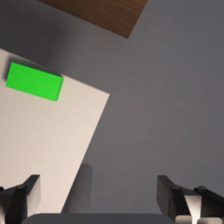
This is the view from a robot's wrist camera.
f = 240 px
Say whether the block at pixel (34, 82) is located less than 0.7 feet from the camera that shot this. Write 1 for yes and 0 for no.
0

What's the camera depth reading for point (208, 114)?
Maybe 4.3 feet.

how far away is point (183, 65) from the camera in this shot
4.2 feet, roughly.

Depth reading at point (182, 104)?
Maybe 4.3 feet.

